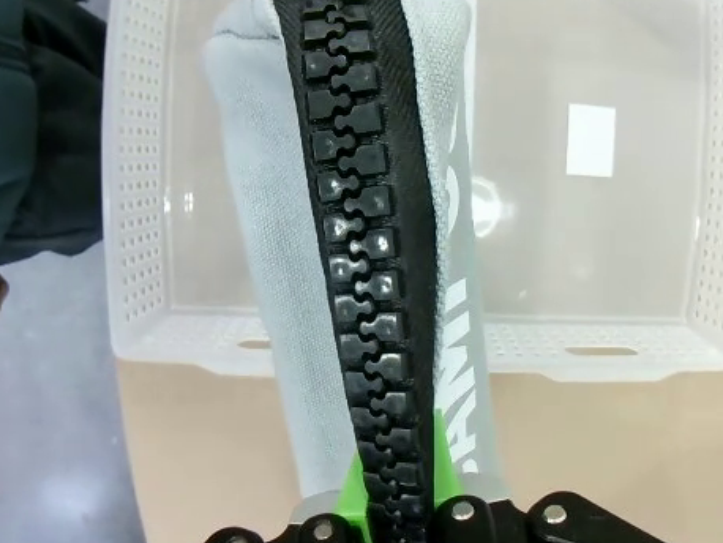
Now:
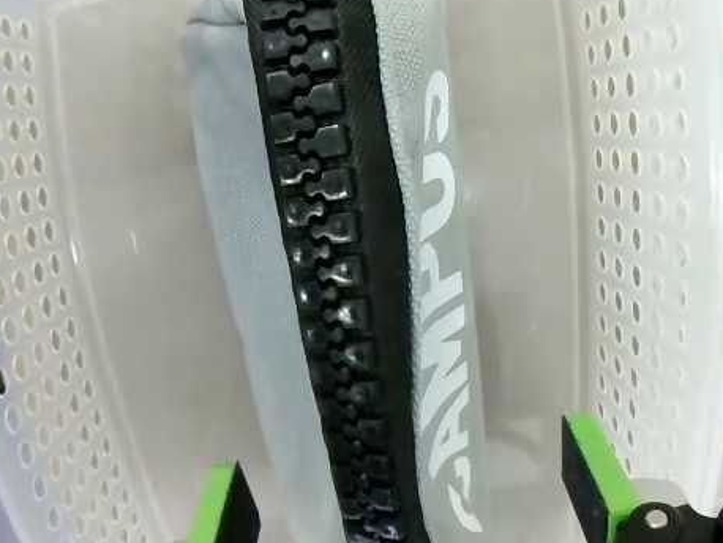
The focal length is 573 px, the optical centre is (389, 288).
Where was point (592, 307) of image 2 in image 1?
hidden
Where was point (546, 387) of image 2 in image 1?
hidden
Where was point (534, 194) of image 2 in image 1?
hidden
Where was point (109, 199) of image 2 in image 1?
[192, 55]
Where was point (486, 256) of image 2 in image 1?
hidden
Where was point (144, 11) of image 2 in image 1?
out of view
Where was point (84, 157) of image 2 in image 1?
[184, 33]
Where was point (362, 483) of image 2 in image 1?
moved
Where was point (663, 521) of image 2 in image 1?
on the gripper
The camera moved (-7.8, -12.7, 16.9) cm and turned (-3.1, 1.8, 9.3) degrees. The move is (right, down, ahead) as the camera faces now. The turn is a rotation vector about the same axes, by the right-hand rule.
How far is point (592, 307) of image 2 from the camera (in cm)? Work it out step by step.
Same point in image 1: hidden, so can't triangulate
Depth by eye ≈ 20.6 cm
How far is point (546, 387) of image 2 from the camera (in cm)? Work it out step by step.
Same point in image 1: hidden, so can't triangulate
Depth by eye ≈ 21.7 cm
